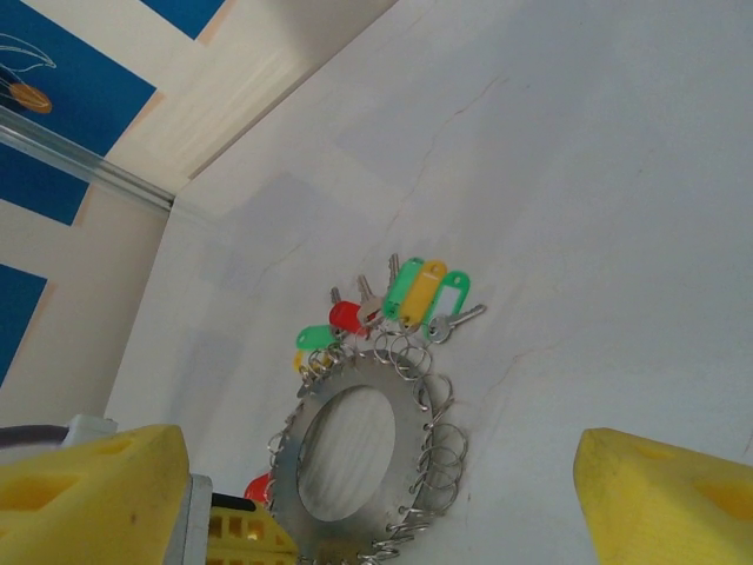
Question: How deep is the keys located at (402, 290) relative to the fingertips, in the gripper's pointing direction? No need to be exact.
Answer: 0.22 m

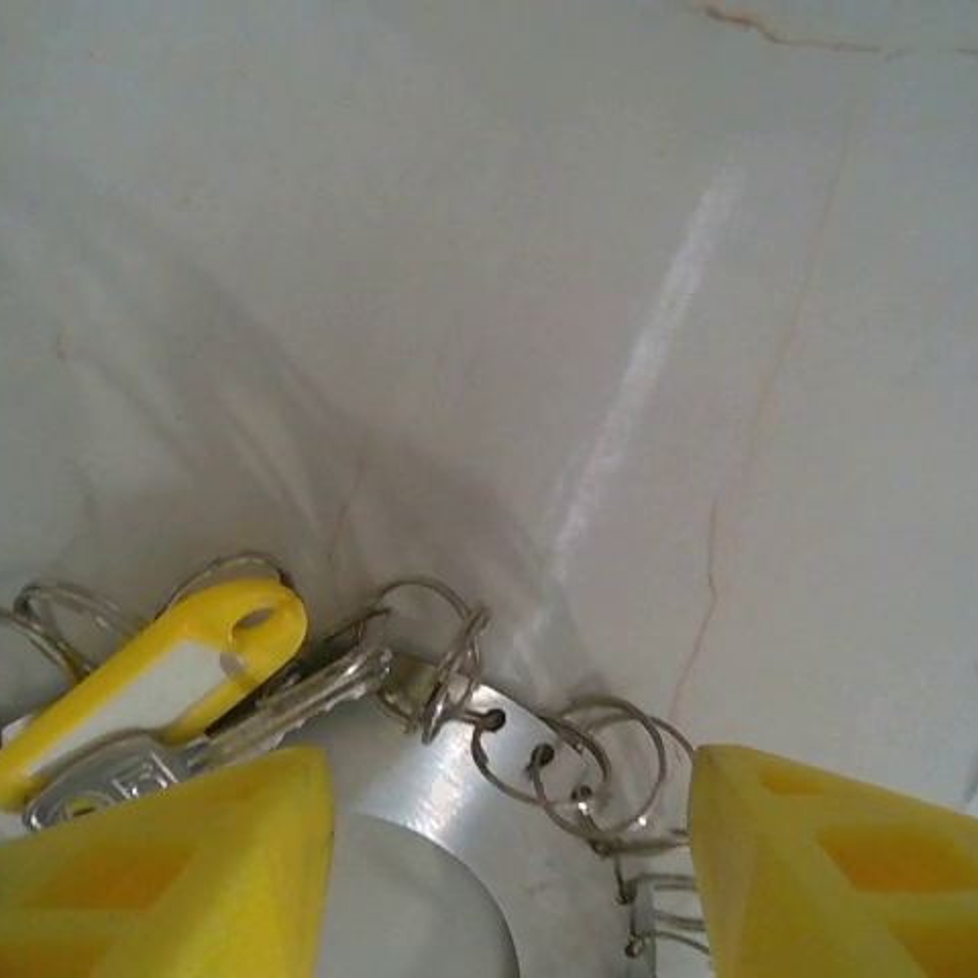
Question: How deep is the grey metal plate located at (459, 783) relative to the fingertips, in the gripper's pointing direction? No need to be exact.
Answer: 0.03 m

